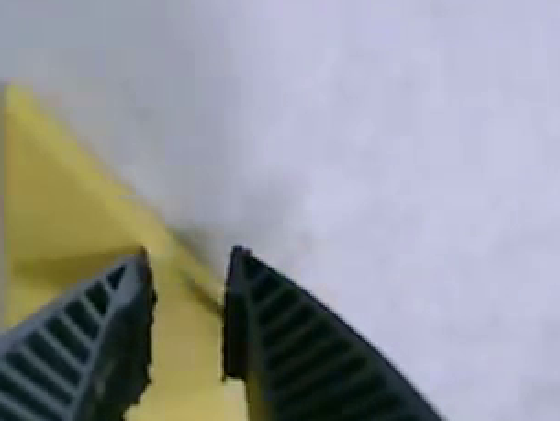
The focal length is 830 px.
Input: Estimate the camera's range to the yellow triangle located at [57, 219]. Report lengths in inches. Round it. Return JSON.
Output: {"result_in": 5}
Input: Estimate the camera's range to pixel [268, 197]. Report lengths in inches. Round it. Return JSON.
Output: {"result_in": 5}
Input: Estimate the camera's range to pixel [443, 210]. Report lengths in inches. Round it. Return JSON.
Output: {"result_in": 5}
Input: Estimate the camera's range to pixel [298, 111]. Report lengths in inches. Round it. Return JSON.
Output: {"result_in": 5}
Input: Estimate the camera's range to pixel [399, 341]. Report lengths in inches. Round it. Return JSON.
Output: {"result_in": 6}
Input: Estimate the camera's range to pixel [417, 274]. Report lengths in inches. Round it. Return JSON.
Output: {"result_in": 6}
